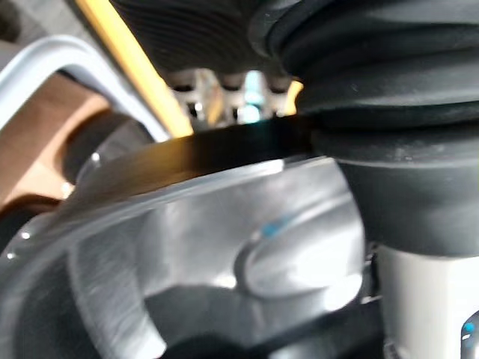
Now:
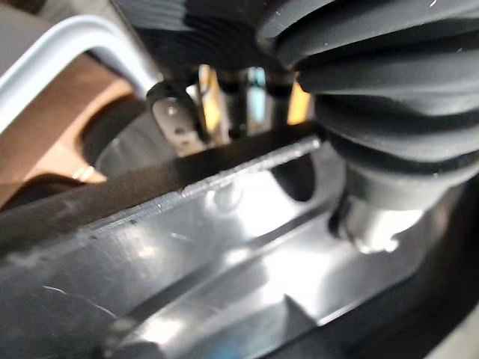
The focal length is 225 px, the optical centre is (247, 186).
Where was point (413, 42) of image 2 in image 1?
on the gripper
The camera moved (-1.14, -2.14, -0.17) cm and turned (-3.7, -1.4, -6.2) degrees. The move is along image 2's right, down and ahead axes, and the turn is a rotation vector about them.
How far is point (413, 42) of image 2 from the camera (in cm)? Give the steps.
Match in image 1: it moves with the camera, so can't triangulate
Depth ≈ 4.4 cm
